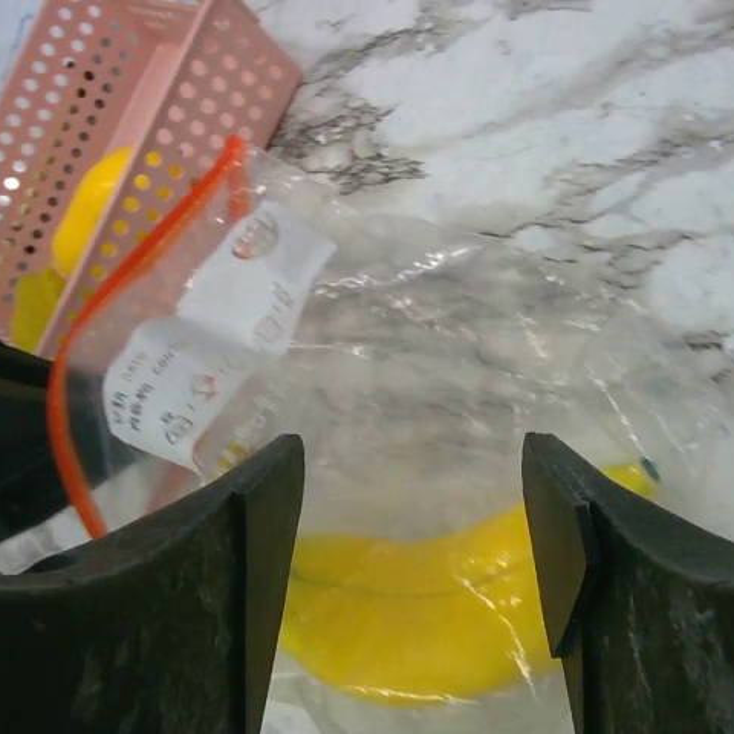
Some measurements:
fingertips to the orange zip strip ... 171 mm
the yellow banana at (x=418, y=623) fingertip range ... 125 mm
